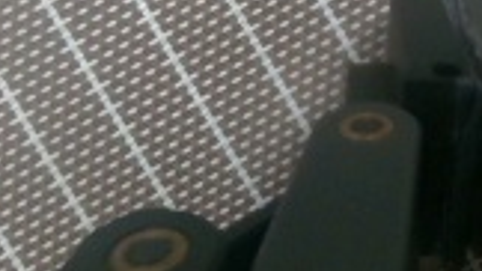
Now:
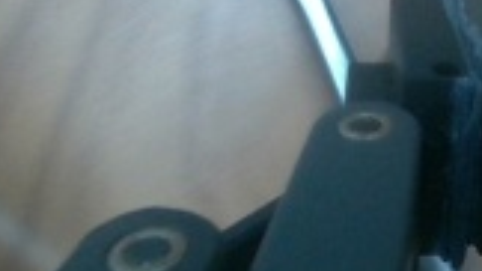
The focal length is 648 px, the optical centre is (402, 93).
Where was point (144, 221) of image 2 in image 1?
on the gripper
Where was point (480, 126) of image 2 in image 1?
moved
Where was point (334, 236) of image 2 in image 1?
on the gripper
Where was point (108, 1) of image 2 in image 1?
out of view
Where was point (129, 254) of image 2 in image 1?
on the gripper
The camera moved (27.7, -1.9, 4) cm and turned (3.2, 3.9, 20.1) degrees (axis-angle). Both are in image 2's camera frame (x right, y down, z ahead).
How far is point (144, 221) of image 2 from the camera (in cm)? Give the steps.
Same point in image 1: it moves with the camera, so can't triangulate
Estimated depth ~ 6.8 cm
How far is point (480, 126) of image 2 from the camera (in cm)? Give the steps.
Same point in image 1: it moved, so can't triangulate
Estimated depth ~ 8.6 cm
